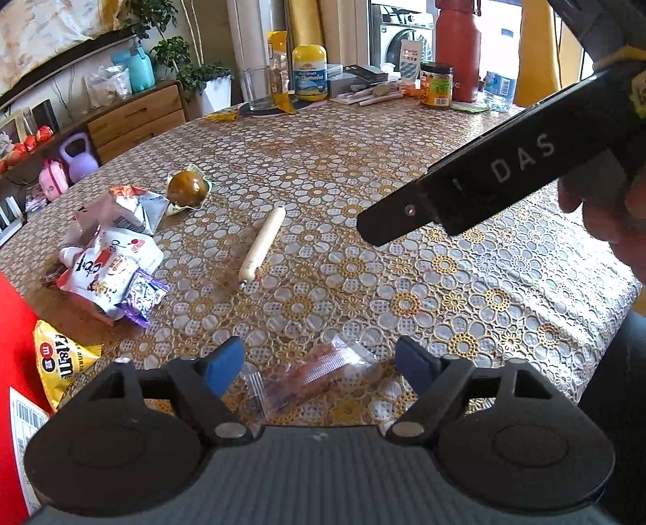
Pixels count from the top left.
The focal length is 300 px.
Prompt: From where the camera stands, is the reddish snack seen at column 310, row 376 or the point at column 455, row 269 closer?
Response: the reddish snack seen at column 310, row 376

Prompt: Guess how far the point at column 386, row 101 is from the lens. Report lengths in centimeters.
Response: 50.6 cm

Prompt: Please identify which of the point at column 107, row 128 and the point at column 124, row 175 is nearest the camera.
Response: the point at column 124, row 175

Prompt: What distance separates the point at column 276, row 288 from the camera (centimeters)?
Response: 20.0 cm

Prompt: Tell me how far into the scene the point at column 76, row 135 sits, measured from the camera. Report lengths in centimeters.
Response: 100.4 cm

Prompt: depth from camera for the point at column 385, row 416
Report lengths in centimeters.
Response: 13.7 cm

